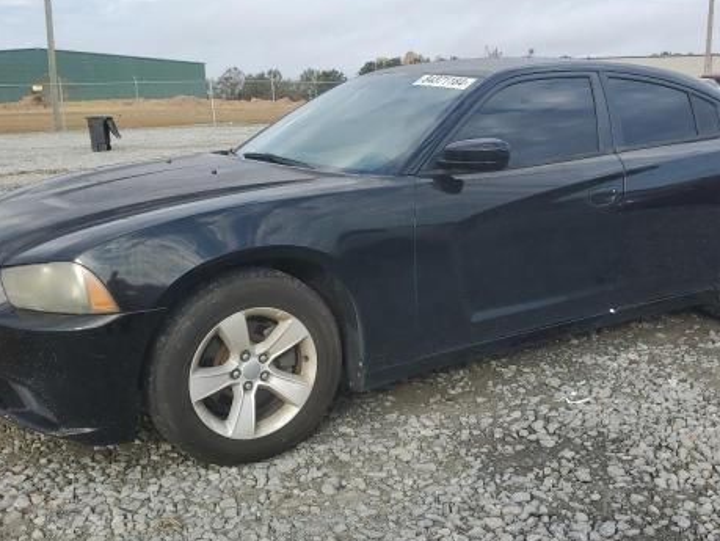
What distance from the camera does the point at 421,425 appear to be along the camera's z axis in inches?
134

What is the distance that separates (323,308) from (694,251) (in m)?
2.29

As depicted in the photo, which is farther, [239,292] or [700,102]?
[700,102]

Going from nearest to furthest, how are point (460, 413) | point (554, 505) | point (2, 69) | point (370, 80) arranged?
point (554, 505) < point (460, 413) < point (370, 80) < point (2, 69)

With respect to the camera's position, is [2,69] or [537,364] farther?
[2,69]

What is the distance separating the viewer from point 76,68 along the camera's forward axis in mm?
58208

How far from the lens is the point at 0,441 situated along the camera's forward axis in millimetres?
3308

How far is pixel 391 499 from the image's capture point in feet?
9.32

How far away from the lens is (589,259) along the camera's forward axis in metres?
3.77

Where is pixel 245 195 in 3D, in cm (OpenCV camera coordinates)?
(-46, -30, 313)

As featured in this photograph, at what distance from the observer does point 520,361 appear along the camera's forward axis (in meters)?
4.09

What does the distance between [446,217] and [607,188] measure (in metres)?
0.98

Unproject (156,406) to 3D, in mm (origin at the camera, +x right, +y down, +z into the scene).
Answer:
(-749, 503, 2883)

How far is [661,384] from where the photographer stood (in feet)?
12.4

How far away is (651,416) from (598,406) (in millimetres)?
237

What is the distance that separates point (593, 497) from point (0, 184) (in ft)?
36.4

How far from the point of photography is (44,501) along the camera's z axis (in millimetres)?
2853

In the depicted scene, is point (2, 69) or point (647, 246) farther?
point (2, 69)

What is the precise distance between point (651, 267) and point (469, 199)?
1.29 metres

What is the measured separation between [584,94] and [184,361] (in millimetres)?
2426

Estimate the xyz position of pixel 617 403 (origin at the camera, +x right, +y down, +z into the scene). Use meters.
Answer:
(1.21, 0.63, 3.57)

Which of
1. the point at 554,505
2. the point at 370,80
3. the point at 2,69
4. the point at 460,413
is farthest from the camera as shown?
the point at 2,69

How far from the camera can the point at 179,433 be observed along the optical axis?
2.91 metres
